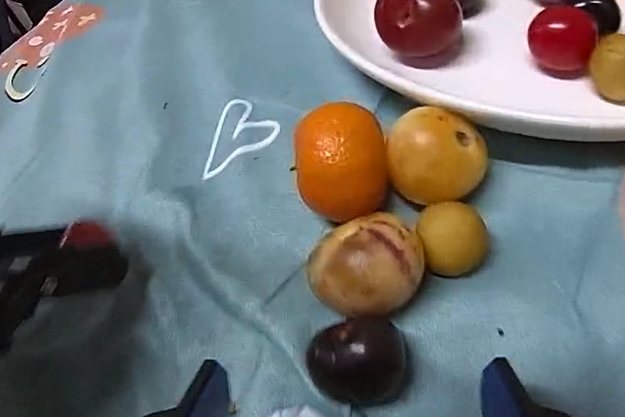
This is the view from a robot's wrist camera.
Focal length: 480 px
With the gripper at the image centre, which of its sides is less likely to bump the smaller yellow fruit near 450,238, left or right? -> left
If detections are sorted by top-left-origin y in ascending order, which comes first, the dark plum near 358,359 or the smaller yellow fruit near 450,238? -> the smaller yellow fruit
